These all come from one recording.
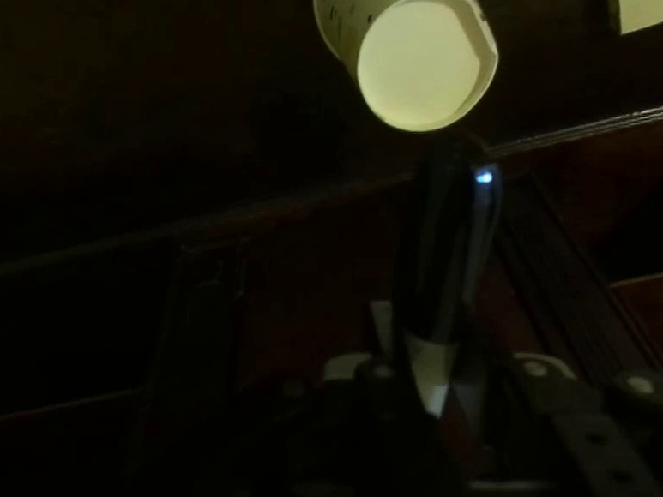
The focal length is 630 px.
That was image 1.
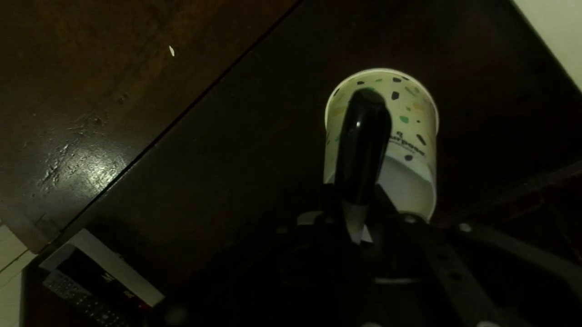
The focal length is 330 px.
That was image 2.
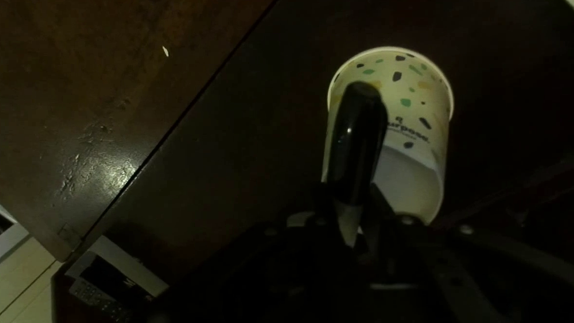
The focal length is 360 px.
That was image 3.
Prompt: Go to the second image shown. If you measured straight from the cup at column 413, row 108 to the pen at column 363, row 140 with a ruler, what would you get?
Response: about 10.0 cm

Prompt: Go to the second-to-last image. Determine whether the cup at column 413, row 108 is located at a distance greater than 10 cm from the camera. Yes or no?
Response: yes

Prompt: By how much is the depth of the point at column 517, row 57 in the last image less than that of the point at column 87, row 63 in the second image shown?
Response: 9.7 cm

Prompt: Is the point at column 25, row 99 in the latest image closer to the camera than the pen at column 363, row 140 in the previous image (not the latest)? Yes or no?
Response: no

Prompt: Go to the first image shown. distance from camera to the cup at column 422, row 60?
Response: about 27.8 cm

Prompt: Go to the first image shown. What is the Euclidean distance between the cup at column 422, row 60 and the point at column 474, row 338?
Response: about 16.6 cm

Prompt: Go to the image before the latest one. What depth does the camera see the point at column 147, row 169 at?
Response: about 37.0 cm

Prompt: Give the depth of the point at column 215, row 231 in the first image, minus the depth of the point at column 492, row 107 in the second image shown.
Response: 18.2 cm

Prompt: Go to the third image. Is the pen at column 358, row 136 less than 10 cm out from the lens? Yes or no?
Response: no

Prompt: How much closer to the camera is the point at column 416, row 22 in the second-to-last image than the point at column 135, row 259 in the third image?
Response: 24.6 cm

